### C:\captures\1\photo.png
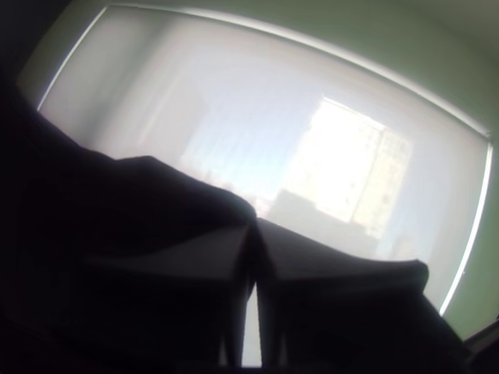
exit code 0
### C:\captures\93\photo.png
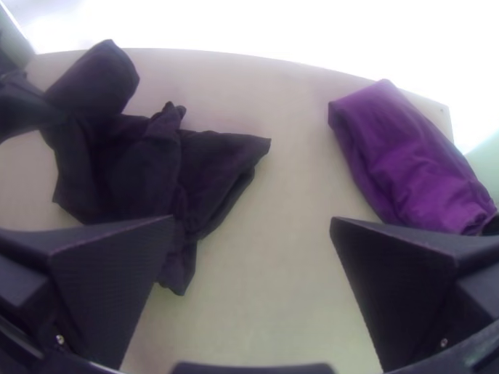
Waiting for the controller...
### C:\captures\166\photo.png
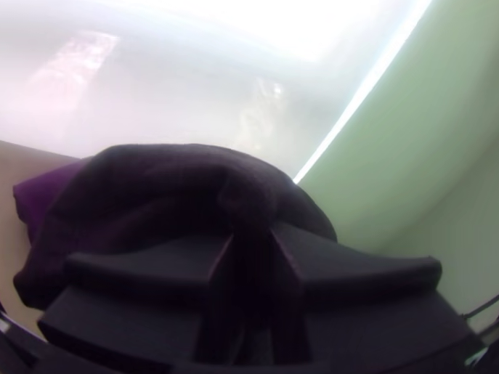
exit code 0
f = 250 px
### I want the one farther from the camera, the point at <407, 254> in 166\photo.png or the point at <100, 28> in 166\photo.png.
point at <407, 254> in 166\photo.png

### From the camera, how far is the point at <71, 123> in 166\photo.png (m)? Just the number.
0.377

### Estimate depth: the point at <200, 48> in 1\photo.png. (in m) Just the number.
0.789

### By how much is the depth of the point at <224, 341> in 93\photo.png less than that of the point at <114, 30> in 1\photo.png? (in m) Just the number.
0.612

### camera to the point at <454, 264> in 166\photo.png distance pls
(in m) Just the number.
0.878

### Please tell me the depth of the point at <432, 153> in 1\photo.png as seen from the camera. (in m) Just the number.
0.633

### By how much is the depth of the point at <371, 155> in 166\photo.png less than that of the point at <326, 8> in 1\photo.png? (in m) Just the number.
0.095

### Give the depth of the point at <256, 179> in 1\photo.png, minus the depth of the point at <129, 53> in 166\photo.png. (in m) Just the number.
0.373

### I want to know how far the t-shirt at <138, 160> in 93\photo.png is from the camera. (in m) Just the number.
0.315

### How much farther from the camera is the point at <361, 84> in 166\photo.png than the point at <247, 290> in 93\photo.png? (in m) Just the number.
0.152

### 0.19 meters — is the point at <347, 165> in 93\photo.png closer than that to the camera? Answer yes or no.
no

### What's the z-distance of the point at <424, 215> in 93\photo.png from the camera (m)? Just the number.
0.231

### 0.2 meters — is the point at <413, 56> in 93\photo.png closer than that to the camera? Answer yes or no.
no

